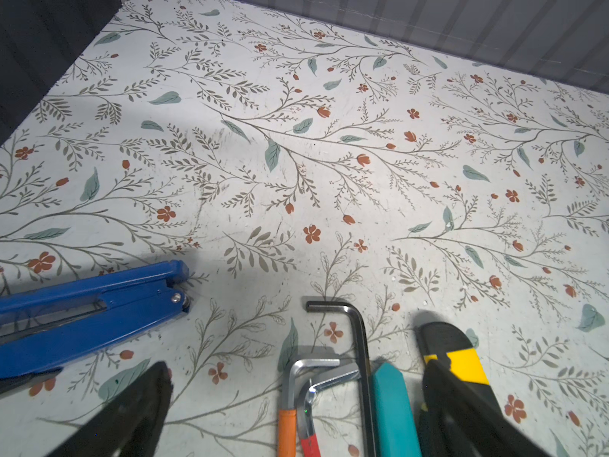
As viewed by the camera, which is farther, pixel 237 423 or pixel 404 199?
pixel 404 199

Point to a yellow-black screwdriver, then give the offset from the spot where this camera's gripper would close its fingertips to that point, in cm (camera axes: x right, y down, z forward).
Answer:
(455, 352), offset (11.4, 3.4, 9.8)

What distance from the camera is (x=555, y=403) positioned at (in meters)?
0.206

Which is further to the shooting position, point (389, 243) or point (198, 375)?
point (389, 243)

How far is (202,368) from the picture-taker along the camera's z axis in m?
0.176

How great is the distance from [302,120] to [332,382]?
0.803 ft

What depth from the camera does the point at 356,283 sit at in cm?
22.1

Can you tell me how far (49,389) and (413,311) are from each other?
0.859ft

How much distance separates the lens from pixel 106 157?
0.761 feet

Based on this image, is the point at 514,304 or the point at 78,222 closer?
the point at 78,222

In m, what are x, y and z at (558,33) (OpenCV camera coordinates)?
(0.388, -0.279, 0.405)

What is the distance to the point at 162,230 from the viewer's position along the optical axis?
0.212 m

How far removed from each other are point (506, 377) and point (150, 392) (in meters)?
0.253

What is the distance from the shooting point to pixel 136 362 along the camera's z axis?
17.0 centimetres

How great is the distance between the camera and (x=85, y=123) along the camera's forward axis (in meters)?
0.244

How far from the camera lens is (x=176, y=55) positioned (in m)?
0.305

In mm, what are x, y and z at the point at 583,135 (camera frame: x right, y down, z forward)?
(383, -121, 365)

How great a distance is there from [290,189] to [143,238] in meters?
0.134
